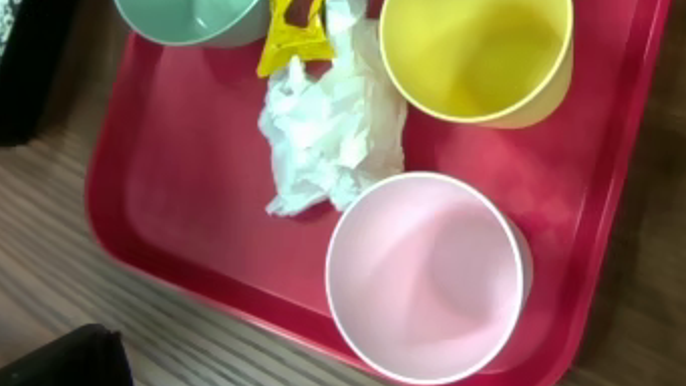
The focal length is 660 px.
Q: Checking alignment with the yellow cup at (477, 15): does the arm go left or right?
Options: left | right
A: right
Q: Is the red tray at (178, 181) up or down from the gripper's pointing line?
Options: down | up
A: down
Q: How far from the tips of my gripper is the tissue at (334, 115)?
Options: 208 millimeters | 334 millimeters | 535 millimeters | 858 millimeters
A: 208 millimeters
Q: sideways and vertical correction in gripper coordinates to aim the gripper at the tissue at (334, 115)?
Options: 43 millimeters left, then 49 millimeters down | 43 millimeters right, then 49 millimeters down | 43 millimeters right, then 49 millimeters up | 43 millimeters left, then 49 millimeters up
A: 43 millimeters left, then 49 millimeters down
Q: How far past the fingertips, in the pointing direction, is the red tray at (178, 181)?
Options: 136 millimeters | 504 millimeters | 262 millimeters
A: 262 millimeters
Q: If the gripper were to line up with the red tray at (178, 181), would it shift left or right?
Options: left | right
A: left
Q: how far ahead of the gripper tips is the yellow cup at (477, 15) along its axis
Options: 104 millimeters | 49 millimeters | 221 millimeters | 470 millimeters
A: 221 millimeters
